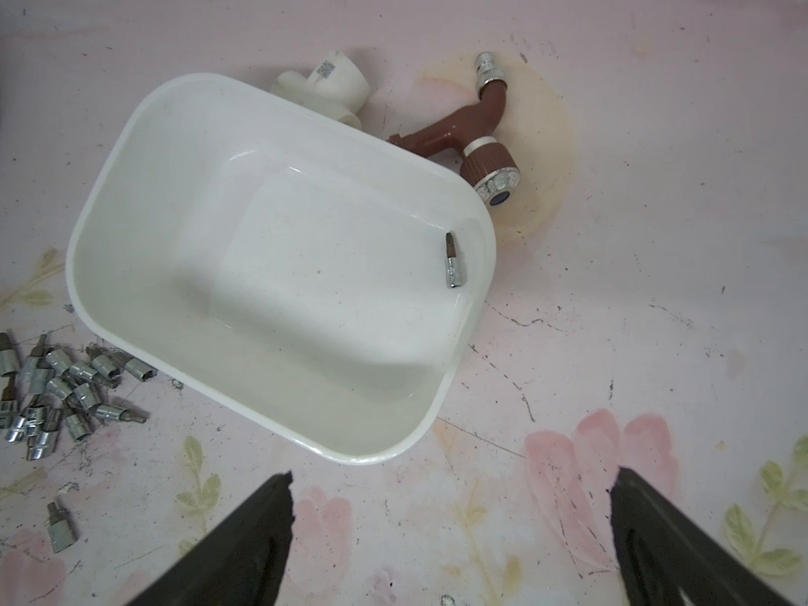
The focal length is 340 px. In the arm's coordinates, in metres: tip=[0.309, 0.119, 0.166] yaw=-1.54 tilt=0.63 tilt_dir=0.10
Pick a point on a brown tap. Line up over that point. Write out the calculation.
Brown tap: at (464, 131)
Going straight down, the gripper lands at: (460, 408)
Error right in the picture ≈ 0.003 m
Error up in the picture ≈ 0.180 m
Picture right, in the arm's axes = (cos(yaw), sin(yaw)) = (cos(-1.54), sin(-1.54)) = (0.031, -1.000)
Picture up, in the arm's axes = (-sin(yaw), cos(yaw)) = (1.000, 0.031)
Move = error right * picture right + error up * picture up = 0.003 * (0.031, -1.000) + 0.180 * (1.000, 0.031) = (0.180, 0.003) m
New position = tip + move = (0.309, 0.119) + (0.180, 0.003) = (0.489, 0.122) m
Length of the move = sqrt(0.180^2 + 0.003^2) = 0.180 m
Lined up to begin with (within 0.02 m)? 0.180 >= 0.02, so no
